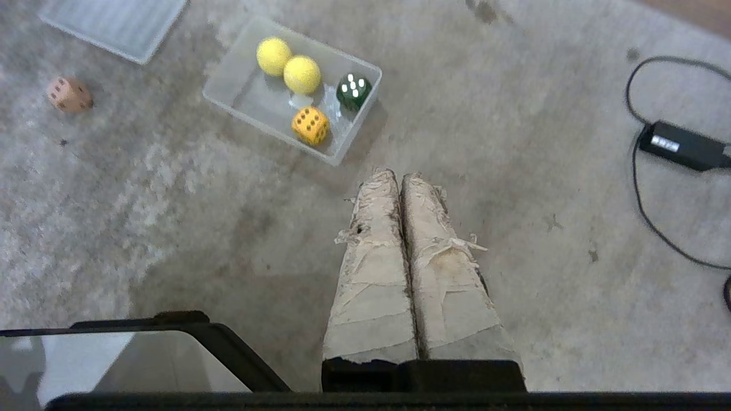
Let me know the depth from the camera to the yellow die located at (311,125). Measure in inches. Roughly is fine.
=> 25
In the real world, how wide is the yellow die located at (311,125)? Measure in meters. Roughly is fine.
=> 0.07
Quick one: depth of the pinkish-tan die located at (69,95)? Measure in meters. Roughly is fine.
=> 0.68
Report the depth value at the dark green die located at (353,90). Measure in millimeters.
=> 640
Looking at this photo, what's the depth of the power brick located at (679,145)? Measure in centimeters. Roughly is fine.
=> 62
